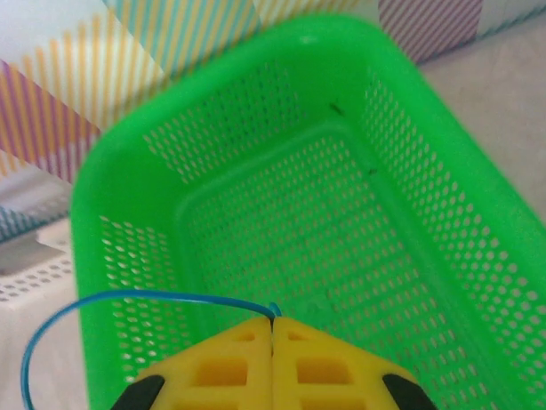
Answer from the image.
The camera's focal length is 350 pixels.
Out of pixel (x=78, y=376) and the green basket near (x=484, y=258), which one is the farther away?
pixel (x=78, y=376)
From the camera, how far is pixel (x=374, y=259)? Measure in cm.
27.2
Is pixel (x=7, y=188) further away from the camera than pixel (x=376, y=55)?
yes
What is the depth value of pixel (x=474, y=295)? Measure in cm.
22.5
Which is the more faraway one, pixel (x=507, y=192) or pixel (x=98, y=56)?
pixel (x=98, y=56)
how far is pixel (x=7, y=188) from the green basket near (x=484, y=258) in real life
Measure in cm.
43.8
